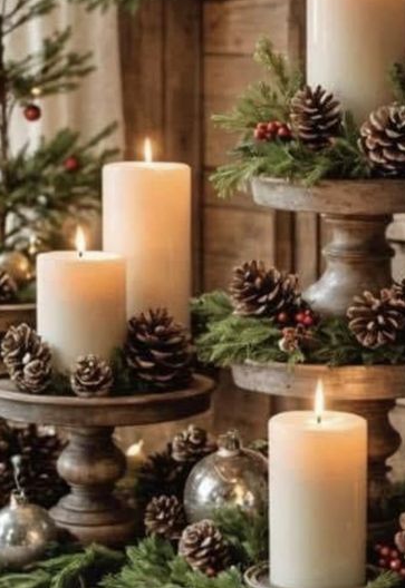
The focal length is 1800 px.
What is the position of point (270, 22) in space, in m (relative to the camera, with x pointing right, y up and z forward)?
(0.10, 0.41, 2.72)

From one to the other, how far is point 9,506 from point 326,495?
1.63 ft

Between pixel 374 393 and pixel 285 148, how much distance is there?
27cm

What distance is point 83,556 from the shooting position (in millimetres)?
2031

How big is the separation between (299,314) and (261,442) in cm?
32

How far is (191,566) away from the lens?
1919mm

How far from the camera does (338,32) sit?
73.5 inches

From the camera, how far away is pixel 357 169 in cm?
182

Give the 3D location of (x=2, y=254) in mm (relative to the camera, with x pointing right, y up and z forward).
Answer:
(-267, 53, 2404)

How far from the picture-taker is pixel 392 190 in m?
1.81

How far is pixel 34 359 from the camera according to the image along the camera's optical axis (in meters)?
2.03

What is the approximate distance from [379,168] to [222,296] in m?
0.29

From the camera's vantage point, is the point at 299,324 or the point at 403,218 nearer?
the point at 299,324

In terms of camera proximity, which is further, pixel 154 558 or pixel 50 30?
pixel 50 30

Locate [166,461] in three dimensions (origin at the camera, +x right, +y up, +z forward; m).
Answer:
(-0.04, -0.21, 2.25)

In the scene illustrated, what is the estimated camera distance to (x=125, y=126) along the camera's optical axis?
2.92m

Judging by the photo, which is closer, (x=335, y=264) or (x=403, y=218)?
(x=335, y=264)

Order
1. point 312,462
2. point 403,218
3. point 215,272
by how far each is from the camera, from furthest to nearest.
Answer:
point 215,272, point 403,218, point 312,462

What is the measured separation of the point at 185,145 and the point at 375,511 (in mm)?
1099

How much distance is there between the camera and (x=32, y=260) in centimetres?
245

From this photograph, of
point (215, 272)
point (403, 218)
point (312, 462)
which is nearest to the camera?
point (312, 462)

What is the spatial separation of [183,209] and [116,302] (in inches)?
6.1

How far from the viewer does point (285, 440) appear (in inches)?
70.1
